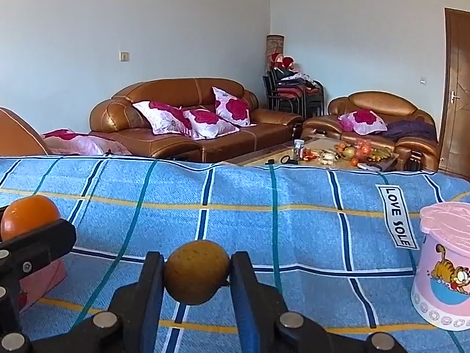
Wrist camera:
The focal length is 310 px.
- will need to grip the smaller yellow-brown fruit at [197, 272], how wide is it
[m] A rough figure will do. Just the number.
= 0.03
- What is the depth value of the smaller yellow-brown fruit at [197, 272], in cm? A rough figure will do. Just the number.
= 11
